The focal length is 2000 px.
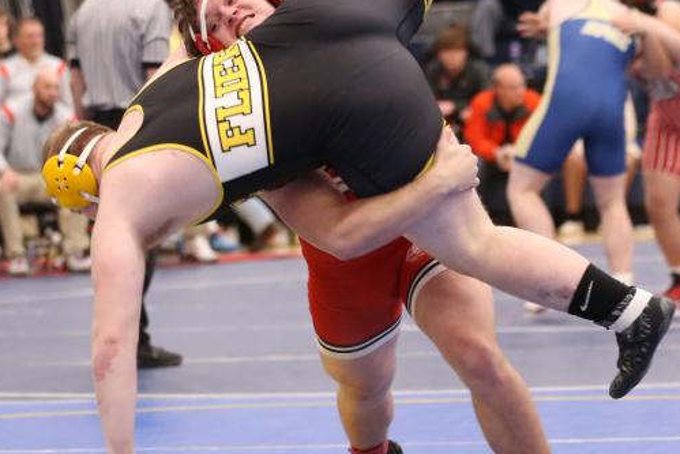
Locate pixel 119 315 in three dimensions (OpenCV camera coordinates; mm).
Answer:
(-442, 177, 4011)

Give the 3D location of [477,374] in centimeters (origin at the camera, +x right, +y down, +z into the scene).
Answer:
(31, 33, 450)

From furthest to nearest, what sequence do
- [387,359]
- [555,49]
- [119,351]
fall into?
[555,49] > [387,359] > [119,351]

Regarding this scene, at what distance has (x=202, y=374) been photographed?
26.9 ft

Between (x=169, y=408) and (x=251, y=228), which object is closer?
(x=169, y=408)

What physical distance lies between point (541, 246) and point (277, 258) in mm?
9761

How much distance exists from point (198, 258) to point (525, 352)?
228 inches

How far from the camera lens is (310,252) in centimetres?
480

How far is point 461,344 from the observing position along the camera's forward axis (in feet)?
14.8

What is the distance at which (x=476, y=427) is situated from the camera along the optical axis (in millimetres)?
6467

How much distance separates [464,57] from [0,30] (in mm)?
3401

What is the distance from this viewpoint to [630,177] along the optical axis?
48.1 feet

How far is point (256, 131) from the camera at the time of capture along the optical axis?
4091 millimetres

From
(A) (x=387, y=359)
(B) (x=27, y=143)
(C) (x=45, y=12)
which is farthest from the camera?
(C) (x=45, y=12)

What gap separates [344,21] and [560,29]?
17.0 feet

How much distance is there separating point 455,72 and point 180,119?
10753mm

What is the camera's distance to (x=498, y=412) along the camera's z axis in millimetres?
4528

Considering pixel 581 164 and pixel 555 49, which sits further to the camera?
pixel 581 164

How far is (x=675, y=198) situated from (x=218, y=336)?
7.57 feet

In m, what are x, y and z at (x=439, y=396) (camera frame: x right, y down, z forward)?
(0.36, 0.61, 7.28)

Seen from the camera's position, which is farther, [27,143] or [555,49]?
[27,143]

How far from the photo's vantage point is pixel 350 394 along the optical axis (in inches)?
194

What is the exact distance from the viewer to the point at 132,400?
4002 mm
